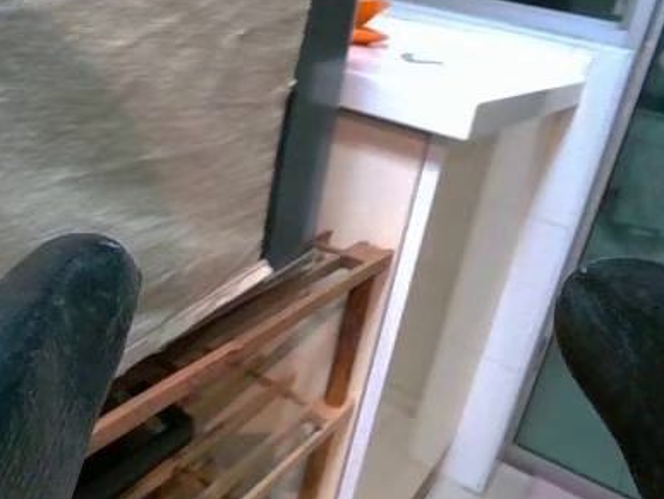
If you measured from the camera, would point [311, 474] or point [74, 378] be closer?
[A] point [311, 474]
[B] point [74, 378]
[B]
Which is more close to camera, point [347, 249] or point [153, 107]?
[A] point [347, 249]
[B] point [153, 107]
[B]
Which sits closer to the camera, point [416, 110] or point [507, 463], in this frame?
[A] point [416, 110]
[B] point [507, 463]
[A]
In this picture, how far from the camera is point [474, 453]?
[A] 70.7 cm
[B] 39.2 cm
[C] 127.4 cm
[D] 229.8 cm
[C]
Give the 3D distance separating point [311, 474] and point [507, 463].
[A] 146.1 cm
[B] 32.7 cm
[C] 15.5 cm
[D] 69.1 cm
[D]
